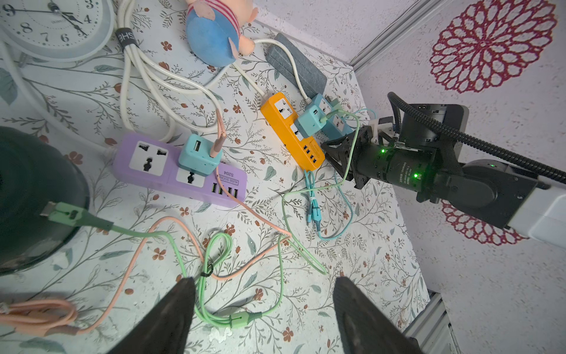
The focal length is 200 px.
Which side of the photo is the white clock located at (55, 27) not on, right or left?
right
In a left-to-right mirrored copy of this picture, which half holds the purple power strip located at (171, 180): left or right?
right
Suppose the white clock located at (55, 27) gets flicked horizontally so it leaves the picture as soon as possible. Does it go left or right?
left
Taking rightward in the camera view as positive, is the sideways position of the purple power strip located at (171, 180) minus that of the gripper negative or positive?
negative
A graduated filter darkens the photo progressively toward its top edge. Which of the white clock located at (55, 27) or the purple power strip located at (171, 180) gets darkened more?
the white clock
